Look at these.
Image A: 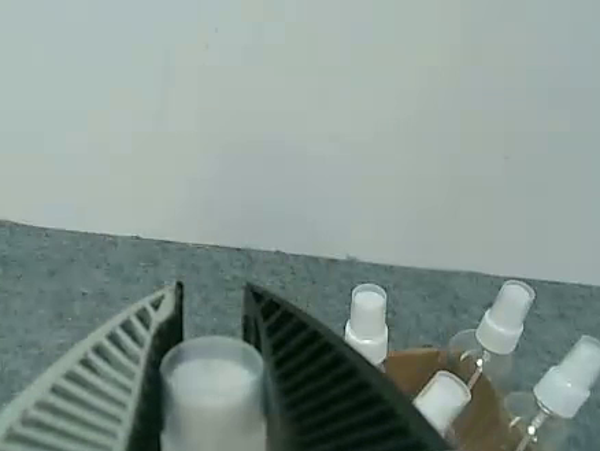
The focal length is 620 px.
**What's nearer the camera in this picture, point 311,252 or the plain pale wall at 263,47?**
The plain pale wall at 263,47.

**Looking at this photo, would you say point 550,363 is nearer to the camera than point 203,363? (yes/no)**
no

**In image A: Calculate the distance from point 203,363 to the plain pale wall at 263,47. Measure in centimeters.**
Approximately 38.3 cm.

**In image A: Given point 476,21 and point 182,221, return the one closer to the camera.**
Point 476,21 is closer to the camera.

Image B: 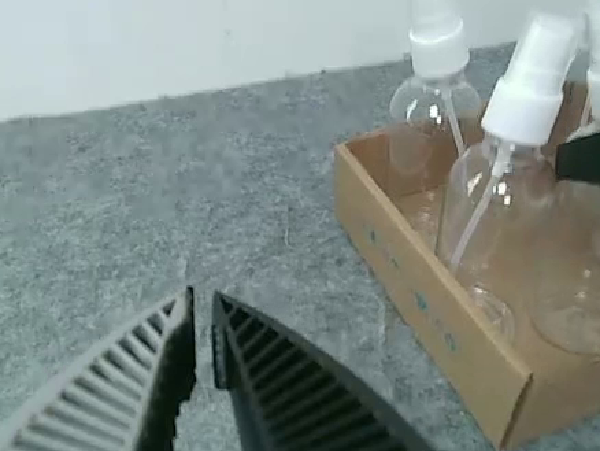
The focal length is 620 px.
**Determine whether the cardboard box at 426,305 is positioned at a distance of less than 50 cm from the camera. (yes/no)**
yes

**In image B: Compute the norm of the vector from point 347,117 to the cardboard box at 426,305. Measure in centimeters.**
Somewhere around 20.4 cm.

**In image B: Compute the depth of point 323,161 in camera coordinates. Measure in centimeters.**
About 41.1 cm from the camera.

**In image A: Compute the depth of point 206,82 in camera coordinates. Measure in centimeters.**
It's roughly 46.9 cm from the lens.

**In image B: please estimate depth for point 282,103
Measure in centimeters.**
It's about 46.5 cm away.

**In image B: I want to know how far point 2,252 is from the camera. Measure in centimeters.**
It's about 35.8 cm away.

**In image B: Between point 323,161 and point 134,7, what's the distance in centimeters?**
~18.1 cm

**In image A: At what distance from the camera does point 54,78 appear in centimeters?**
Approximately 45.4 cm.

